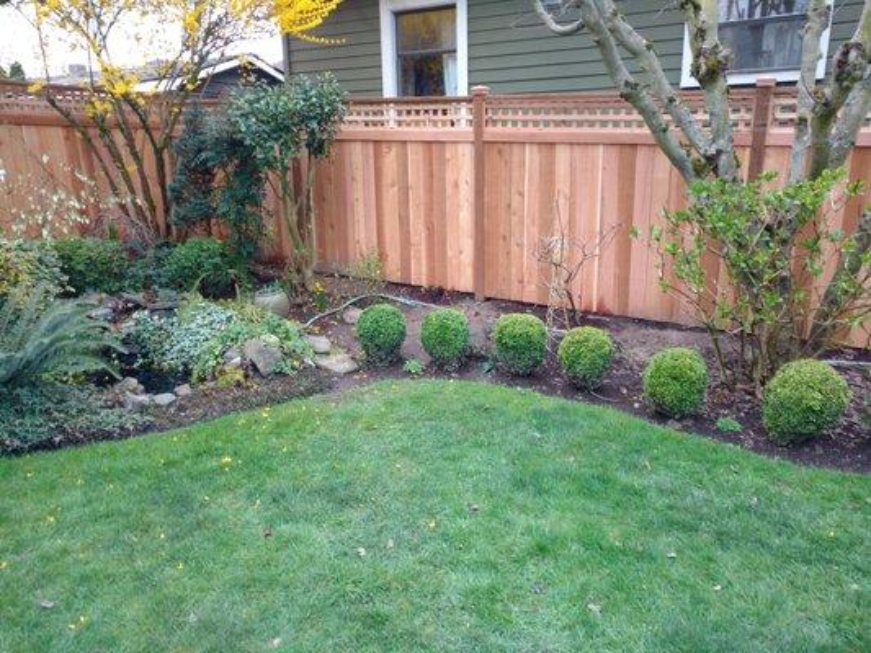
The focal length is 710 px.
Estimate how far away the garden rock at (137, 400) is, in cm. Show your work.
Edges: (122, 399), (151, 403)
Physical span ≈ 20.0 cm
Span in the image = √((151 - 122)² + (403 - 399)²) = 29 px
Depth = focal length · physical span / span in the image = 710 · 20.0 / 29 = 489.7 cm
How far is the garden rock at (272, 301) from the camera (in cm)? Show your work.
Edges: (255, 293), (290, 306)
Physical span ≈ 34.9 cm
Span in the image = √((290 - 255)² + (306 - 293)²) = 37 px
Depth = focal length · physical span / span in the image = 710 · 34.9 / 37 = 669.7 cm
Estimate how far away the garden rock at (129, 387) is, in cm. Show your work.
Edges: (114, 386), (144, 389)
Physical span ≈ 22.2 cm
Span in the image = √((144 - 114)² + (389 - 386)²) = 30 px
Depth = focal length · physical span / span in the image = 710 · 22.2 / 30 = 525.4 cm
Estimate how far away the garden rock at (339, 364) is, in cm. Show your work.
Edges: (317, 365), (356, 362)
Physical span ≈ 30.7 cm
Span in the image = √((356 - 317)² + (365 - 362)²) = 39 px
Depth = focal length · physical span / span in the image = 710 · 30.7 / 39 = 558.9 cm
